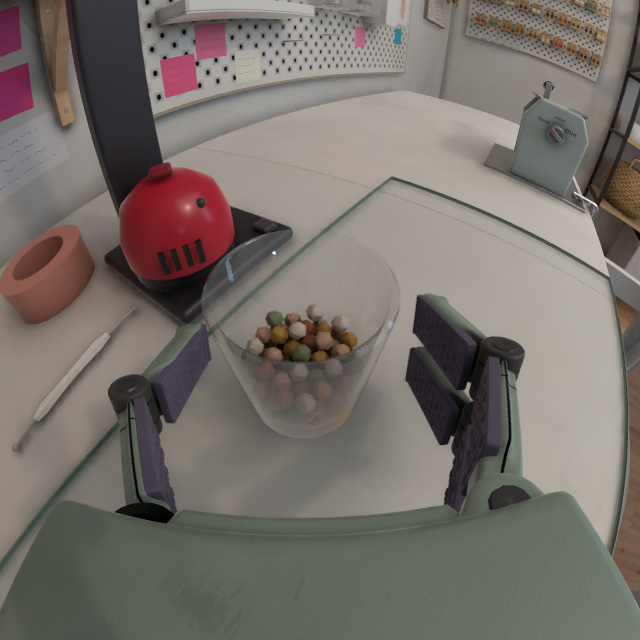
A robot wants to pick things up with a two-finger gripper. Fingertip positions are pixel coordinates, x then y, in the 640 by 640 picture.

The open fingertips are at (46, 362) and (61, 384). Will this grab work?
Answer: No

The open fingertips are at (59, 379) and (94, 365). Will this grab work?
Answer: No

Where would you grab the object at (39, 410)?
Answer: [[63, 367], [82, 389]]

